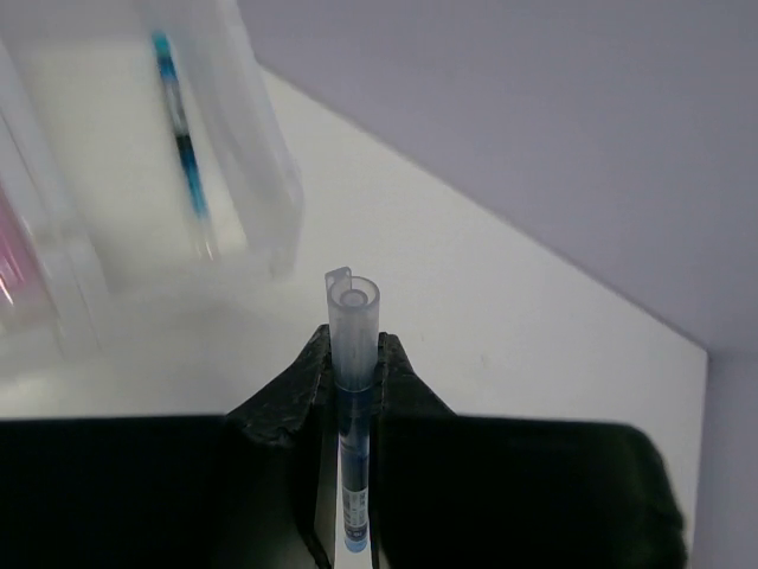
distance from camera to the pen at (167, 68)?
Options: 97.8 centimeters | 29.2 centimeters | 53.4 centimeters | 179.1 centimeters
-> 29.2 centimeters
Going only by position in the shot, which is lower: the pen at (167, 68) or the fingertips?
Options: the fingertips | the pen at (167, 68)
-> the fingertips
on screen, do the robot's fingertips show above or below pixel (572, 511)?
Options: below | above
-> above
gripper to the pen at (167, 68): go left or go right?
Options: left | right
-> left
